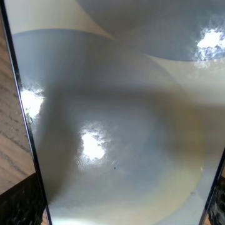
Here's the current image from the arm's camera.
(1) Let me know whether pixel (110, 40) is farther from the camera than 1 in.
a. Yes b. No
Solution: a.
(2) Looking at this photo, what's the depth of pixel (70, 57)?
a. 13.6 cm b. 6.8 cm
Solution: b.
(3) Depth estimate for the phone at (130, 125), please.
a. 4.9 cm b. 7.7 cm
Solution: b.
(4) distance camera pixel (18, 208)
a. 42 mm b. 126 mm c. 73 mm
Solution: c.
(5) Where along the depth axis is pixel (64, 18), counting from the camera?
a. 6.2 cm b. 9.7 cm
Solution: a.
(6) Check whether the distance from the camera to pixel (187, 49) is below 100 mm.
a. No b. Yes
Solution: b.
